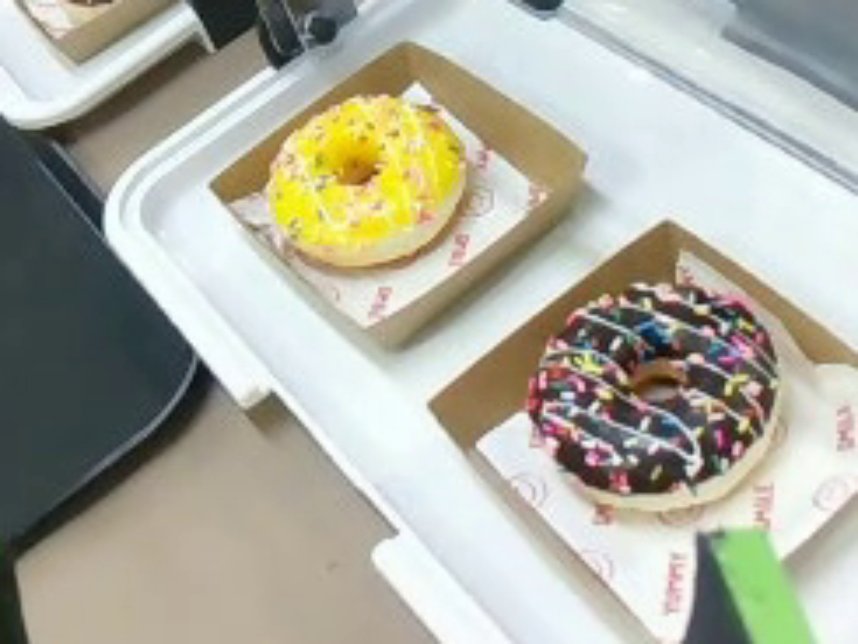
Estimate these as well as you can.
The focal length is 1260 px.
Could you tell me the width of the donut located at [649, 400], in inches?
About 3.6 inches across.
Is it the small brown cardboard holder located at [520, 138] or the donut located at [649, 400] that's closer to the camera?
That would be the donut.
